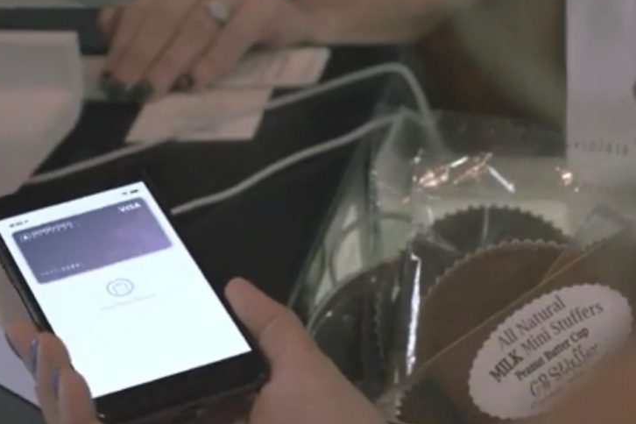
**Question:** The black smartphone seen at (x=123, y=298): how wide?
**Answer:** 6.5 cm.

